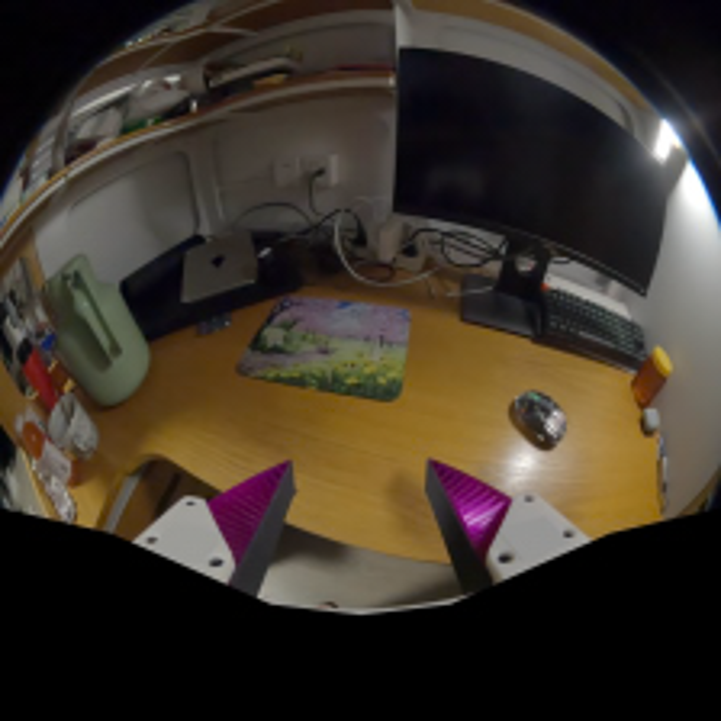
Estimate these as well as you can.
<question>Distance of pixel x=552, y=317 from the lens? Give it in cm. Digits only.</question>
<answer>45.0</answer>
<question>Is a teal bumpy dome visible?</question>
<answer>No</answer>
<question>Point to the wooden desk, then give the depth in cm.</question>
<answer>x=339, y=452, 34.2 centimeters</answer>
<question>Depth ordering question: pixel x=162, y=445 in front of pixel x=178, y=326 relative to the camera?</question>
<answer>Yes</answer>
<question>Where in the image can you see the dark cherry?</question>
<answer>No dark cherry in this image</answer>
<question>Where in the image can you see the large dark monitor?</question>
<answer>x=516, y=146</answer>
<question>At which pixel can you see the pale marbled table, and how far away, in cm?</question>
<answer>Not in the image</answer>
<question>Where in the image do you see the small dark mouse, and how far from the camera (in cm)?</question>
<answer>x=539, y=420, 33.7 centimeters</answer>
